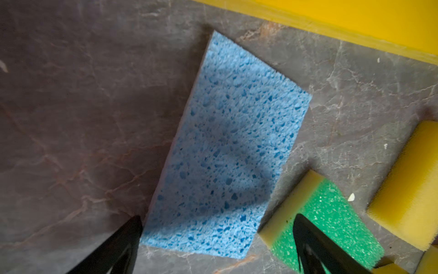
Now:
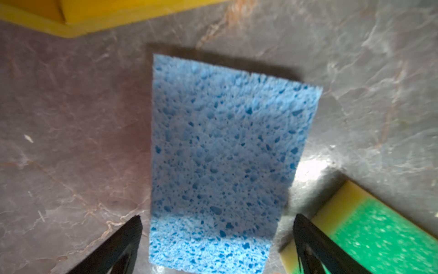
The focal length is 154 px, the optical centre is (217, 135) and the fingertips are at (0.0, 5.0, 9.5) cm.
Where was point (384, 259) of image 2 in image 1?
[330, 223]
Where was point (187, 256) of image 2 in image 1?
[187, 232]
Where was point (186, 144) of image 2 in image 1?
[219, 113]
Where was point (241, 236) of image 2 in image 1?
[241, 208]
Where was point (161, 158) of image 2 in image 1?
[193, 121]
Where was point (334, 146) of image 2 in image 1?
[305, 142]
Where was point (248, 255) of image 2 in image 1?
[242, 228]
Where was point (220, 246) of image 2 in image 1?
[222, 218]
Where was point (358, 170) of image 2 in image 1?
[315, 162]
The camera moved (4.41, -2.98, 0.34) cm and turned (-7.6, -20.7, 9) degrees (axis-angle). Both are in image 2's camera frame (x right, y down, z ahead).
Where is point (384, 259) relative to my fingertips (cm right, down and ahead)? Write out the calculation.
In image 1: (330, 223)
Lens distortion: small
Without the rotation = (330, 223) rotated by (7.6, 20.7, -9) degrees = (456, 201)
Shift in x = 456 - 384 = 72 px
Pixels from centre = 456 - 217 = 239 px
Depth = (focal length * move right - pixels from centre * move ahead) / shift = (154 * 4.41 - 239 * 0.34) / 72 = (679.14 - 81.26) / 72 = 597.88 / 72 = 8.3 cm
Right of the camera ~ 9.0 cm
Down from the camera ~ 6.3 cm
Offset = (right, down, depth) - fingertips = (9.0, 6.3, 8.3) - (0.0, 5.0, 9.5) = (9.0, 1.3, -1.2) cm
Between the fingers? no
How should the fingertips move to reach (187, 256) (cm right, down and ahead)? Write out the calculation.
In image 1: (187, 232)
Lens distortion: small
Without the rotation = (187, 232) rotated by (7.6, 20.7, -9) degrees = (256, 205)
Shift in x = 256 - 187 = 69 px
Pixels from centre = 256 - 217 = 39 px
Depth = (focal length * move right - pixels from centre * move ahead) / shift = (154 * 4.41 - 39 * 0.34) / 69 = (679.14 - 13.26) / 69 = 665.88 / 69 = 9.7 cm
Right of the camera ~ -1.9 cm
Down from the camera ~ 7.1 cm
Offset = (right, down, depth) - fingertips = (-1.9, 7.1, 9.7) - (0.0, 5.0, 9.5) = (-1.9, 2.1, 0.2) cm
Between the fingers? no
